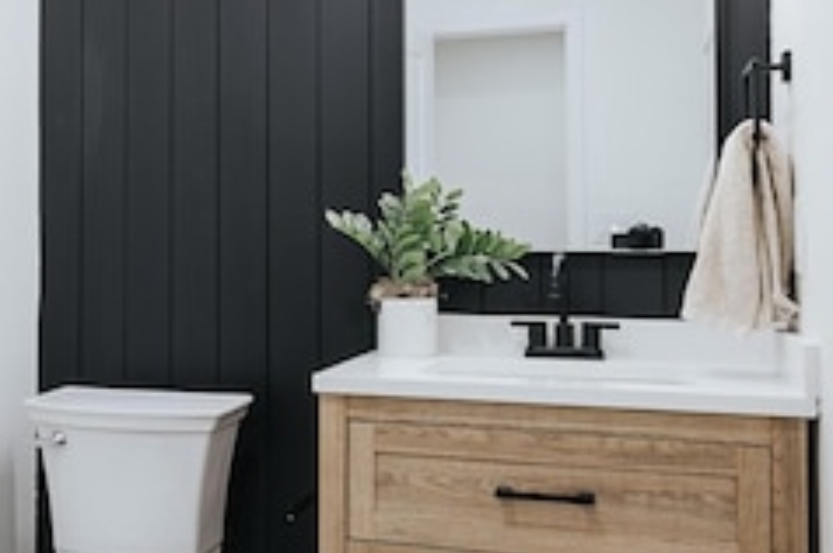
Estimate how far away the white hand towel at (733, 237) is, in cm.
190.1
